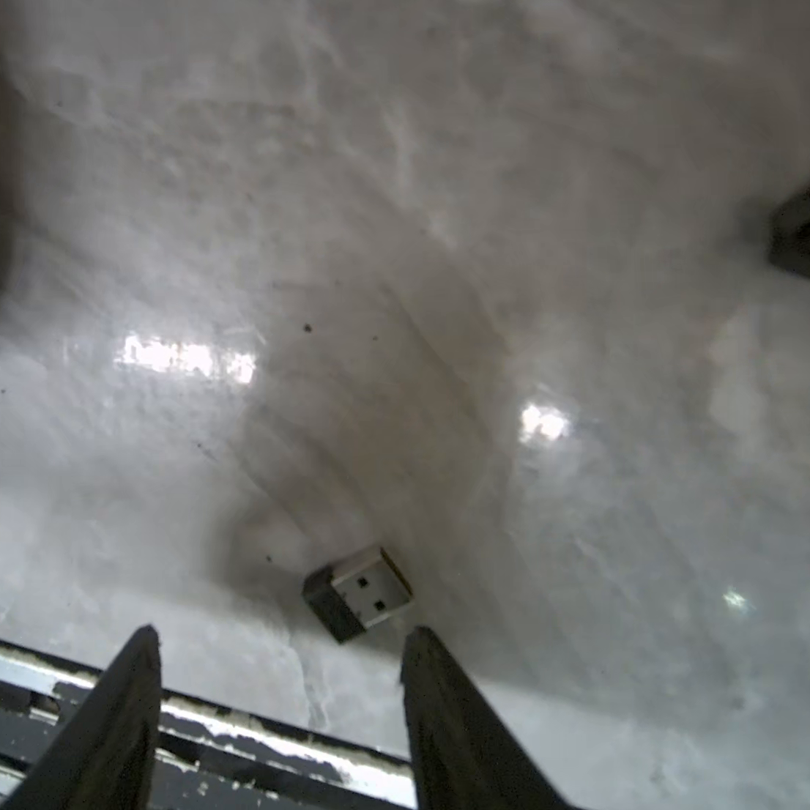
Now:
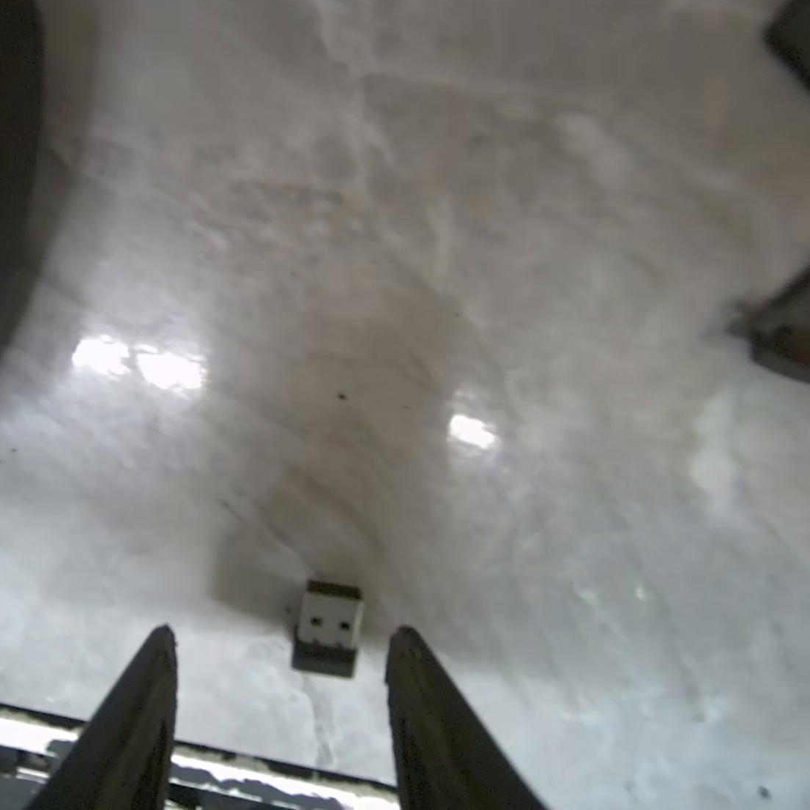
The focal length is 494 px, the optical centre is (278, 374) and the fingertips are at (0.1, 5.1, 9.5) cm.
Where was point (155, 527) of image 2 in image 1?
[136, 469]
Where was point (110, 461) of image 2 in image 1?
[89, 400]
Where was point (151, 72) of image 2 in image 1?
out of view
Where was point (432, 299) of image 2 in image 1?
[396, 217]
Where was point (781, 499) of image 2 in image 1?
out of view
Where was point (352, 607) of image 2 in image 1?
[334, 558]
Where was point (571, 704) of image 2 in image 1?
[582, 677]
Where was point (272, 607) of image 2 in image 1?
[254, 556]
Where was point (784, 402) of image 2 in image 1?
out of view
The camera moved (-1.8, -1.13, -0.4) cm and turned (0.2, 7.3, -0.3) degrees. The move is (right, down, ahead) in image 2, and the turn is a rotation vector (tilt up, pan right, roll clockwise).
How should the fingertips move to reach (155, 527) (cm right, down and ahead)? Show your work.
Same point in image 1: (136, 469)
Lens distortion: small
With the camera's turn undone = (136, 469) rotated by (-0.2, -7.3, 0.3) degrees = (64, 474)
Shift in x = 64 - 155 = -91 px
Pixels from centre = 64 - 278 = -214 px
Depth = (focal length * move right - pixels from centre * move ahead) / shift = (494 * (-1.8) - (-214) * (-0.4)) / (-91) = (-889.2 - 85.6) / (-91) = -974.8 / (-91) = 10.7 cm
Right of the camera ~ -2.7 cm
Down from the camera ~ 3.1 cm
Offset = (right, down, depth) - fingertips = (-2.7, 3.1, 10.7) - (0.1, 5.1, 9.5) = (-2.8, -2.0, 1.2) cm
Between the fingers? no
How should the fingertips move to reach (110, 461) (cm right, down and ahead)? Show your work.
Same point in image 1: (89, 400)
Lens distortion: small
With the camera's turn undone = (89, 400) rotated by (-0.2, -7.3, 0.3) degrees = (13, 402)
Shift in x = 13 - 110 = -97 px
Pixels from centre = 13 - 278 = -265 px
Depth = (focal length * move right - pixels from centre * move ahead) / shift = (494 * (-1.8) - (-265) * (-0.4)) / (-97) = (-889.2 - 106) / (-97) = -995.2 / (-97) = 10.3 cm
Right of the camera = (x - centre x) * depth / focal length = (110 - 278) * 10.3 / 494 = -3.5 cm
Down from the camera = (y - centre y) * depth / focal length = (461 - 374) * 10.3 / 494 = 1.8 cm
Offset = (right, down, depth) - fingertips = (-3.5, 1.8, 10.3) - (0.1, 5.1, 9.5) = (-3.6, -3.3, 0.8) cm
Between the fingers? no
